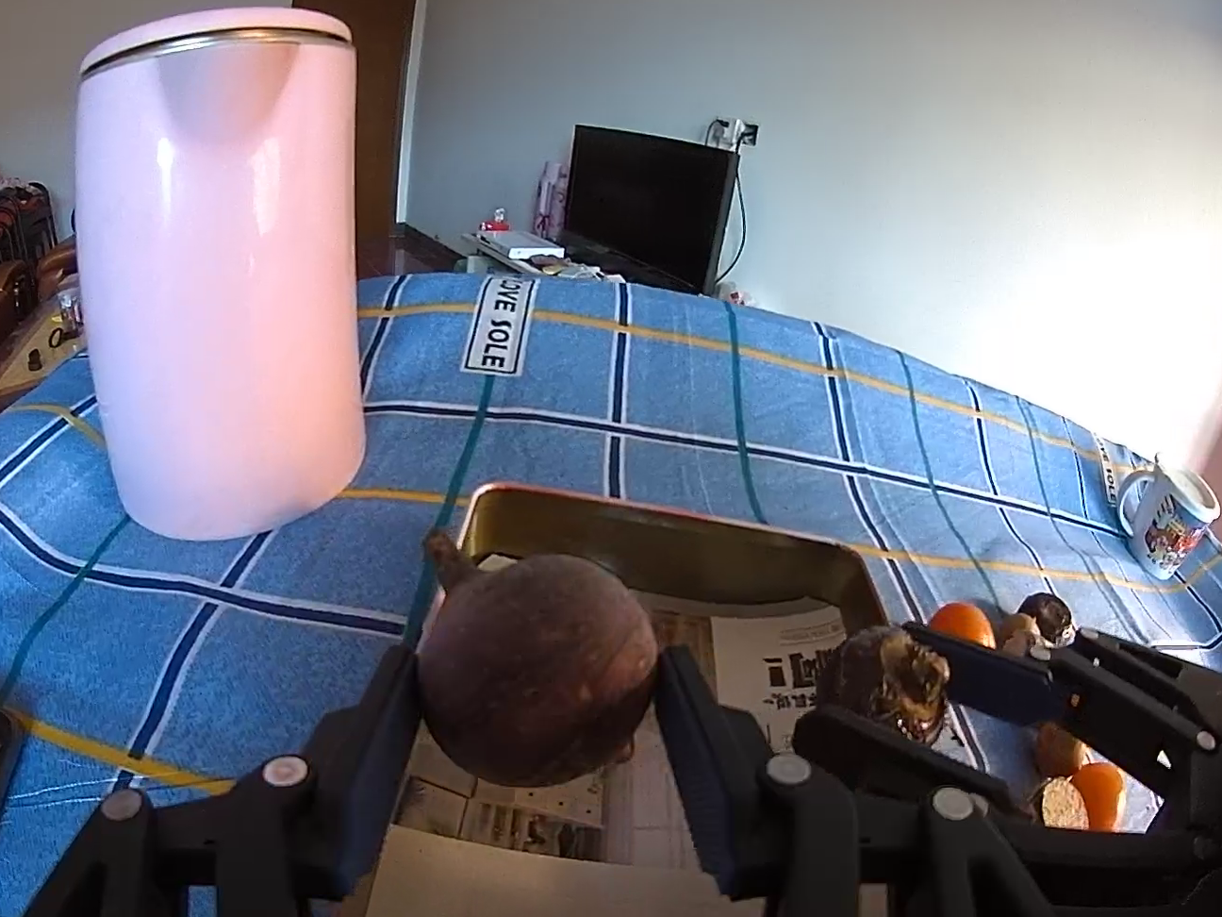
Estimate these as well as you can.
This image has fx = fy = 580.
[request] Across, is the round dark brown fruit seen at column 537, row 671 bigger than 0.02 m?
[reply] Yes
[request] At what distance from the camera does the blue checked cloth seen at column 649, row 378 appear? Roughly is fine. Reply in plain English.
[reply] The blue checked cloth seen at column 649, row 378 appears at a camera distance of 35 cm.
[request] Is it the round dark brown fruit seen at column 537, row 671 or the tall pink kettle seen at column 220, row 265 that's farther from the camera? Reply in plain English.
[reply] Between the round dark brown fruit seen at column 537, row 671 and the tall pink kettle seen at column 220, row 265, the greater distance from the camera belongs to the tall pink kettle.
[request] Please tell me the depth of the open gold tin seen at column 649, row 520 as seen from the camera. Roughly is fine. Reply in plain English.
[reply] From the viewpoint of this photo, the open gold tin seen at column 649, row 520 is 21 cm away.
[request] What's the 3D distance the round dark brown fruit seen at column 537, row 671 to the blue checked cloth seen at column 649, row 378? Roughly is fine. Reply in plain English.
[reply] Straight-line distance, the round dark brown fruit seen at column 537, row 671 to the blue checked cloth seen at column 649, row 378: 28 cm.
